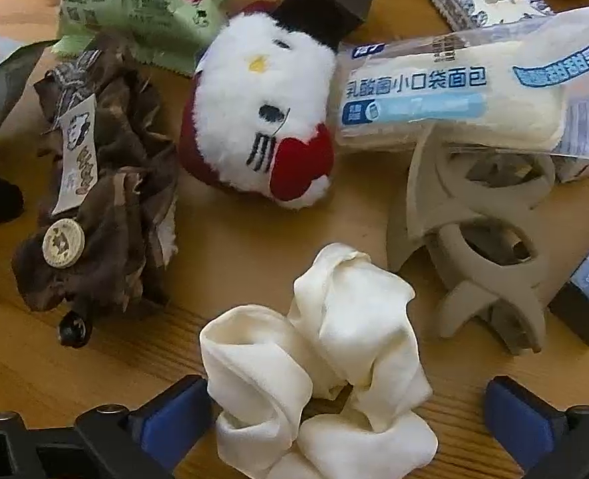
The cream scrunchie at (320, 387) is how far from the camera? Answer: ~13.3 cm.
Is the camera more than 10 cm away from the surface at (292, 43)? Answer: Yes.
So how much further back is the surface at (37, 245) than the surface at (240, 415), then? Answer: ~2.0 cm.
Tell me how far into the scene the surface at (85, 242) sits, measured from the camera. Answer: ~14.8 cm.
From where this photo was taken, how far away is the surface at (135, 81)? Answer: ~18.8 cm.
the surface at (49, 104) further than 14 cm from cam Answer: Yes.
